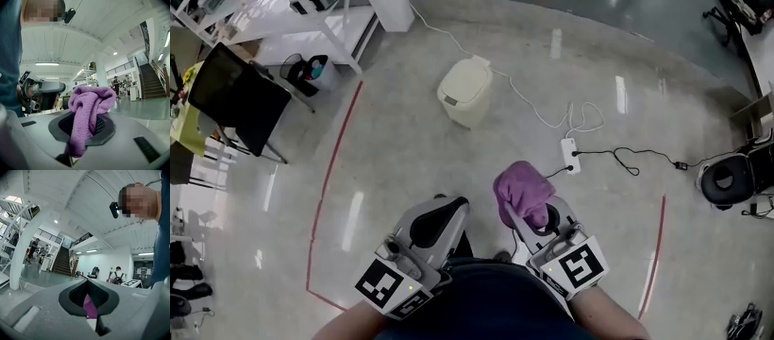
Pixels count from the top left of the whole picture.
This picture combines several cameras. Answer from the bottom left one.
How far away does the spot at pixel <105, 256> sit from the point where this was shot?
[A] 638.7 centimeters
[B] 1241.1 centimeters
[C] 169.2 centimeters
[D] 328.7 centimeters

D

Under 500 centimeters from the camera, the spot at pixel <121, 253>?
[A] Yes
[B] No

A

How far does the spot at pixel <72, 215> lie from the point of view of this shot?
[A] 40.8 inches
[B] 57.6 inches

B

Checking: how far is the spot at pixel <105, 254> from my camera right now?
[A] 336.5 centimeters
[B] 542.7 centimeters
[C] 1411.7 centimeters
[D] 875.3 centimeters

A

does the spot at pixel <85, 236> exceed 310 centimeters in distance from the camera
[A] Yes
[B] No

A

